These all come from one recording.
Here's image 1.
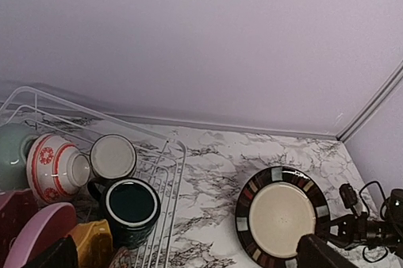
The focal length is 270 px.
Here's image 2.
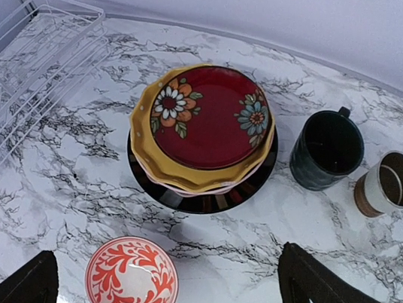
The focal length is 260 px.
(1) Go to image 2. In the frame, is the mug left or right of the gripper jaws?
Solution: right
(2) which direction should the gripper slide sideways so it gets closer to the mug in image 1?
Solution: left
